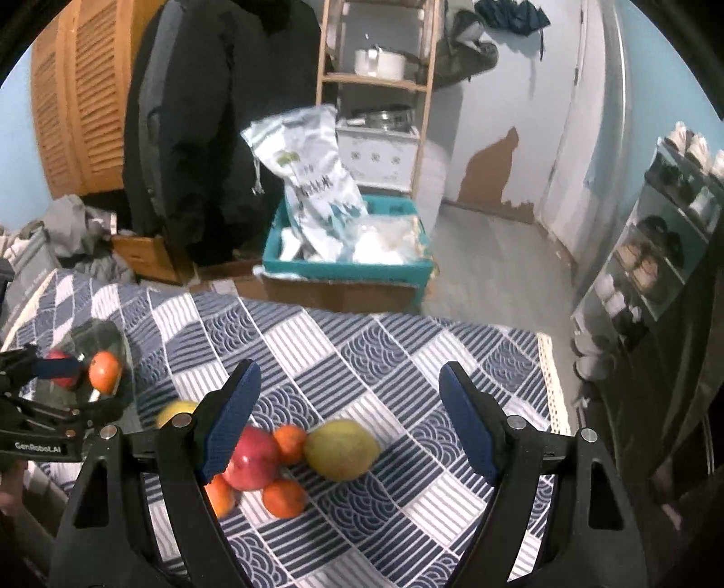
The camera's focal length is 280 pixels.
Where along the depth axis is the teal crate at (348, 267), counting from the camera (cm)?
54.5 cm
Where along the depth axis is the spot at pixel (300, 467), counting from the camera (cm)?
27.3 cm
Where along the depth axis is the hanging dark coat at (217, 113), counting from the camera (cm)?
46.8 cm
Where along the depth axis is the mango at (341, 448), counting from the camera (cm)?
24.3 cm
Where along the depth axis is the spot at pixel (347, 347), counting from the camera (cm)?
38.5 cm
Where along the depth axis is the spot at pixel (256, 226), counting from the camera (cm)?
70.0 cm
